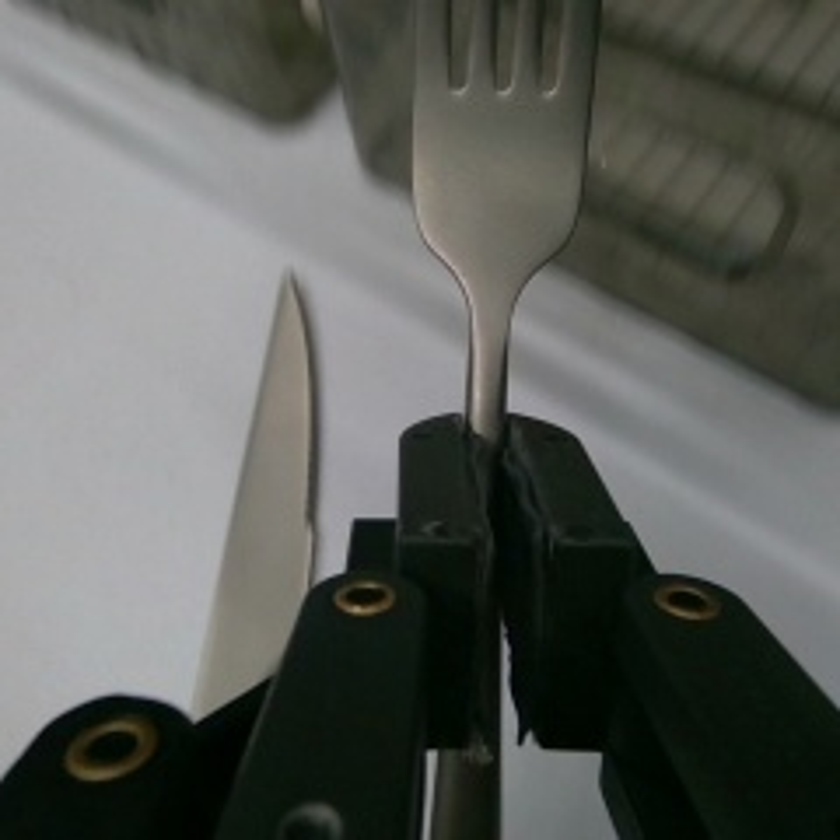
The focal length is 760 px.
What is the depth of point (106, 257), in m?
0.221
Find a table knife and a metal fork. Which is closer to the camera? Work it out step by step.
Table knife: at (267, 509), depth ≈ 17.9 cm
Metal fork: at (502, 159), depth ≈ 9.8 cm
Compare the depths: 9.8 < 17.9
Closer: metal fork
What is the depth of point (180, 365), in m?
0.201
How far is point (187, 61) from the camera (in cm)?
23.1
